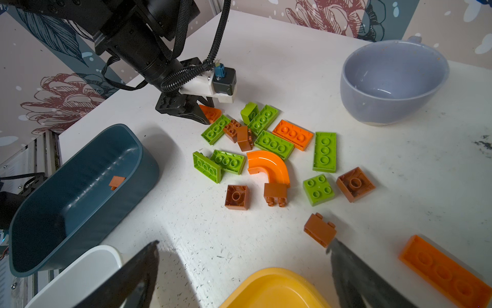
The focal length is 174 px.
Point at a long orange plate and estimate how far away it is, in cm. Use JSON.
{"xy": [447, 272], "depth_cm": 17.6}
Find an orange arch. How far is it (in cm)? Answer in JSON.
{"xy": [268, 168], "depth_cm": 28.4}
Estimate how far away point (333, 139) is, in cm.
28.0
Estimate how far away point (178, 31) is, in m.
0.222
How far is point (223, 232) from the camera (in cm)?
26.4
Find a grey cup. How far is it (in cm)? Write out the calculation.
Position in the image: (394, 80)
Opposite edges: (371, 43), (412, 112)
Size in the image = sqrt((412 - 371)**2 + (112 - 43)**2) = 80 px
True size ~ 11.8 cm
Distance = focal length * true size / size in the image = 174 * 11.8 / 80 = 25.7 cm
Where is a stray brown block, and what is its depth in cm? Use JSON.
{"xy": [319, 228], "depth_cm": 20.7}
